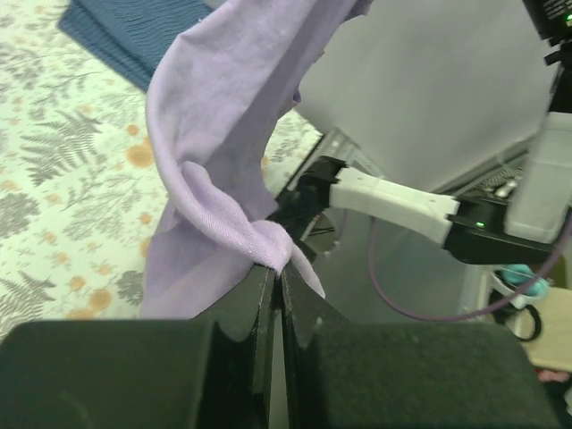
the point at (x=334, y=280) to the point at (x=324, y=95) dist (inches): 17.2
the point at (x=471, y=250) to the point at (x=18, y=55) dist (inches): 30.8
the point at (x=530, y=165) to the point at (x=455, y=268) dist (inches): 21.0
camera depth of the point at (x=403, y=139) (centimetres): 81.8
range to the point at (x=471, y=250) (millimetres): 496
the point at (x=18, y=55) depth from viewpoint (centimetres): 58.0
